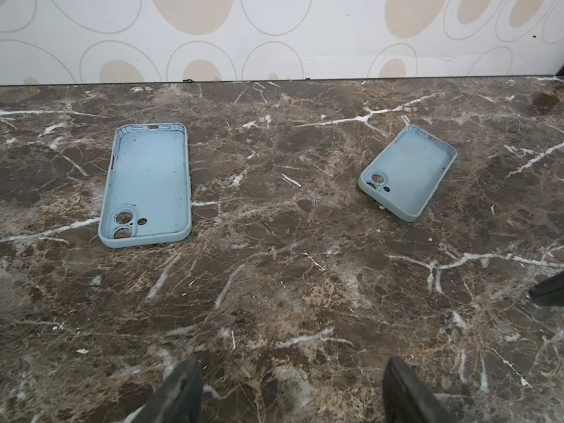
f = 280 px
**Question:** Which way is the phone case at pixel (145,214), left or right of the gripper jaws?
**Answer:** left

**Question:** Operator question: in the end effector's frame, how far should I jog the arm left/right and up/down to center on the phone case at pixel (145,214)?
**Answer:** left by 13.2 cm; down by 2.9 cm

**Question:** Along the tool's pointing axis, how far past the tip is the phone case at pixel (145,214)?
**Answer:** 17.4 cm

